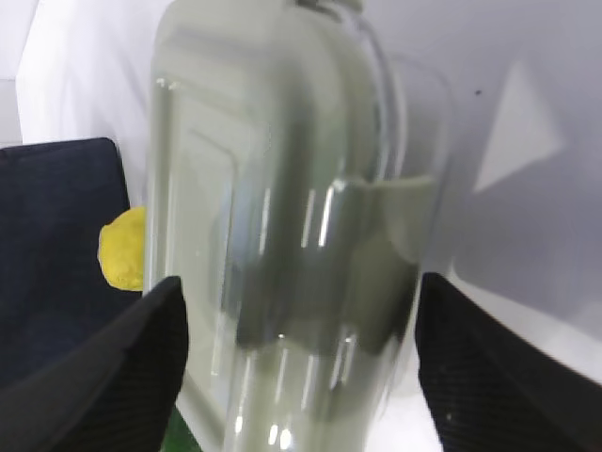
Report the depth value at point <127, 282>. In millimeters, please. Somewhere near 273 mm.
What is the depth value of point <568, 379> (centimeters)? 7.3 cm or so.
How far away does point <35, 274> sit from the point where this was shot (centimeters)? 30.6 cm from the camera.
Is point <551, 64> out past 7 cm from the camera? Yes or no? yes
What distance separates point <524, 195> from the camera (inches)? 4.4 in, roughly.
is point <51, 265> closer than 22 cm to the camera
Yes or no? no
